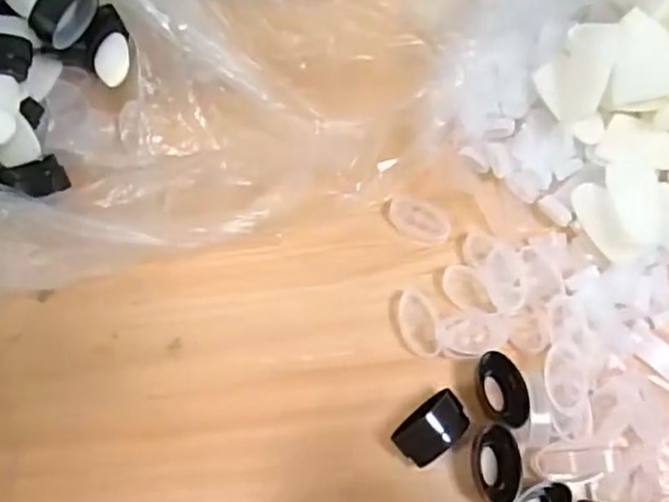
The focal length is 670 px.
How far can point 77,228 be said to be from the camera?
29.5 centimetres

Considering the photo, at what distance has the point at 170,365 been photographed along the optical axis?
31.7 cm

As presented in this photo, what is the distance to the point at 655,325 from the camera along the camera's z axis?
12.78 inches

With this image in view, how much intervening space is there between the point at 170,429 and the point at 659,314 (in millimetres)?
238

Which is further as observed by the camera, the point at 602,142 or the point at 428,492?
the point at 602,142

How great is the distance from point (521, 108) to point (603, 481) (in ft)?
0.61

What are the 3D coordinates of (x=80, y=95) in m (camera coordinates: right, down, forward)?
(-0.130, -0.080, 0.345)

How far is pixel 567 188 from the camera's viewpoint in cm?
33.7

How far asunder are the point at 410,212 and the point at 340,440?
117mm

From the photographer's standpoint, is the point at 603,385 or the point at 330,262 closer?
the point at 603,385

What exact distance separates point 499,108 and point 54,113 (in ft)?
0.75

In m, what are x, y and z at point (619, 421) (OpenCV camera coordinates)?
(0.128, 0.077, 0.301)

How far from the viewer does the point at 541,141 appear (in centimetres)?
33.9

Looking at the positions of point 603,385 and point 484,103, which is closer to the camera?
point 603,385

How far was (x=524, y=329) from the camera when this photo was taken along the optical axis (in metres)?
0.32

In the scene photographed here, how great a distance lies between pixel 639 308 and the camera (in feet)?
1.05

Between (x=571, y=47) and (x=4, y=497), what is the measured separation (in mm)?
336

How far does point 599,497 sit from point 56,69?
338 mm

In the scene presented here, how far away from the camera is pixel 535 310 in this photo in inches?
12.72

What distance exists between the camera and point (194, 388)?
0.31m

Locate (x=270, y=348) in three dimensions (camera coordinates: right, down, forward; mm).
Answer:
(-31, 47, 323)
